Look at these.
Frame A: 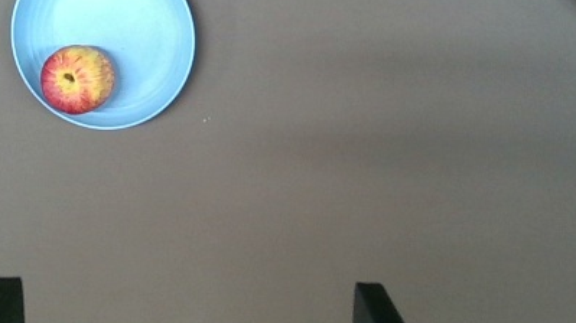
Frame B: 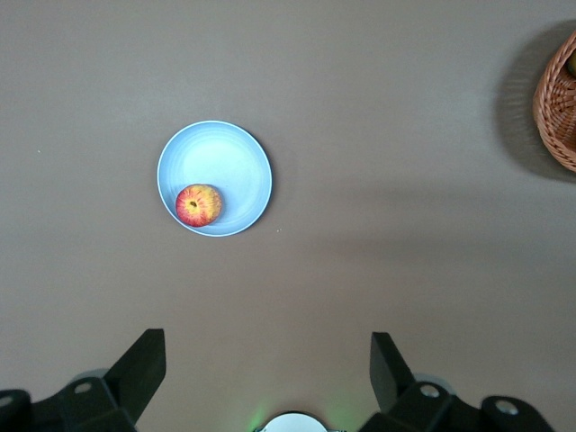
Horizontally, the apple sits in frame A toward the left.
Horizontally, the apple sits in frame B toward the left.
